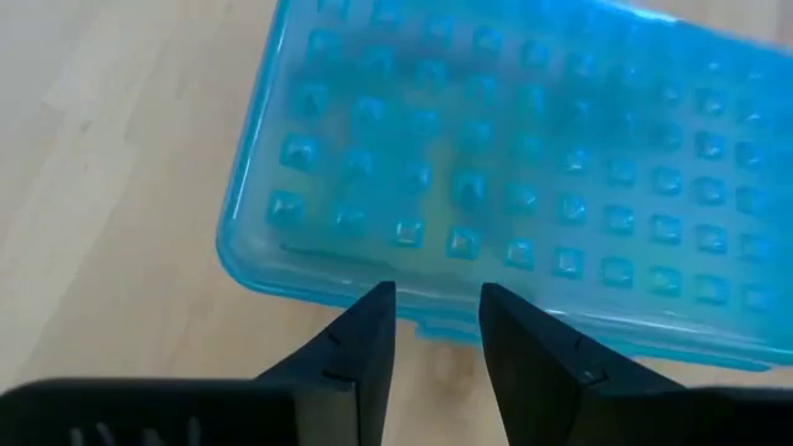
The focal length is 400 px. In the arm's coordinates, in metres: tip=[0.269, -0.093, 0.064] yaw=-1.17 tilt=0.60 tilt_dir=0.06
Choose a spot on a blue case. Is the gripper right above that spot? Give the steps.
Blue case: pixel (521, 174)
Going straight down, the gripper lands at: (416, 299)
Error right in the picture ≈ 0.038 m
Error up in the picture ≈ 0.044 m
Picture right, in the arm's axes = (cos(yaw), sin(yaw)) = (cos(-1.17), sin(-1.17)) = (0.390, -0.921)
Picture up, in the arm's axes = (-sin(yaw), cos(yaw)) = (0.921, 0.390)
Move = error right * picture right + error up * picture up = 0.038 * (0.390, -0.921) + 0.044 * (0.921, 0.390) = (0.055, -0.018) m
Target = tip + move = (0.269, -0.093) + (0.055, -0.018) = (0.324, -0.111) m
Length of the move = sqrt(0.055^2 + (-0.018)^2) = 0.058 m
Lined up (within 0.02 m)? 0.058 >= 0.02, so no
